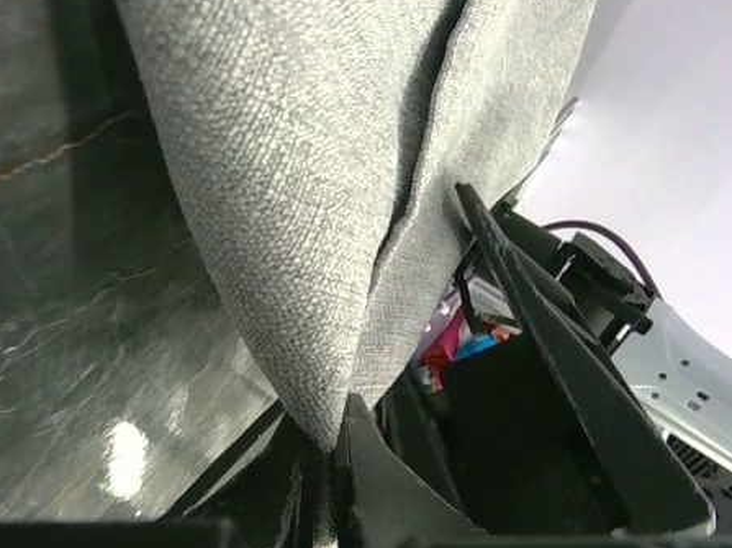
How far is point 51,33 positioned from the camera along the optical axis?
6.9cm

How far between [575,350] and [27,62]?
0.170 metres

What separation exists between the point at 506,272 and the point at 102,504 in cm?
13.3

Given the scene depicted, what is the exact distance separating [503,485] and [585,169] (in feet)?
2.154

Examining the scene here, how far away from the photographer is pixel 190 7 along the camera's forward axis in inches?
3.07

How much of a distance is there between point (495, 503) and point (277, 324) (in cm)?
13.1

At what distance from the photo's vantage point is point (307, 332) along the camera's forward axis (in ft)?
0.376

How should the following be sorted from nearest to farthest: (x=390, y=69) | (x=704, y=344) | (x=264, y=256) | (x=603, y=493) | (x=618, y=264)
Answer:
(x=264, y=256)
(x=390, y=69)
(x=603, y=493)
(x=704, y=344)
(x=618, y=264)

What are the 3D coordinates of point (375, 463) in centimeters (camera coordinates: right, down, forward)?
(0.1, 2.9, 9.6)

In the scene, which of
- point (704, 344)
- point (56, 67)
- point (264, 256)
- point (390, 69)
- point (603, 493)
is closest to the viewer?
point (56, 67)

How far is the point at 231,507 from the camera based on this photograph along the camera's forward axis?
0.078 metres

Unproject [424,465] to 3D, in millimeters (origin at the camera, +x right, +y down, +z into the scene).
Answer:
(19, 61, 201)

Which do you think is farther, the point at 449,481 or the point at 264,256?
the point at 449,481

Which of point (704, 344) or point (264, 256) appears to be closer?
point (264, 256)

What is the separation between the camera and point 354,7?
0.122m

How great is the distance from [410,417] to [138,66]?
0.500 feet

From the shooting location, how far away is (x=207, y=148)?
9.3 centimetres

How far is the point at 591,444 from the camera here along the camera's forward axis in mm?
192

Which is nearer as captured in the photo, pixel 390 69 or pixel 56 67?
pixel 56 67

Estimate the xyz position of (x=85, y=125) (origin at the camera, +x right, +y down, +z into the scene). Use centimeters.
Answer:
(-3.5, -1.9, 8.0)

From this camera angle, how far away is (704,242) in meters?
0.777

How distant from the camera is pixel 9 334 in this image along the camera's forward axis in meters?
0.089

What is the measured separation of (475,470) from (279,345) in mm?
127
